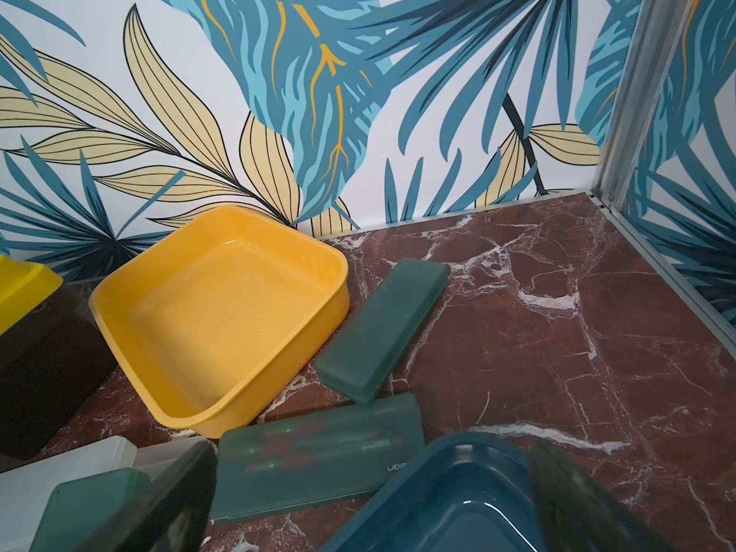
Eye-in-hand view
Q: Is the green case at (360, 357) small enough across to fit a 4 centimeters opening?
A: no
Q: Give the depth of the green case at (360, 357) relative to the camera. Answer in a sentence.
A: Along the camera's viewing axis, the green case at (360, 357) is 31.6 centimeters out.
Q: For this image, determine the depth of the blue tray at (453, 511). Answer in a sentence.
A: The range from the camera to the blue tray at (453, 511) is 25.2 centimeters.
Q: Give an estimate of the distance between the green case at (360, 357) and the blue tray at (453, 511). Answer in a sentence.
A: The green case at (360, 357) and the blue tray at (453, 511) are 14.1 centimeters apart.
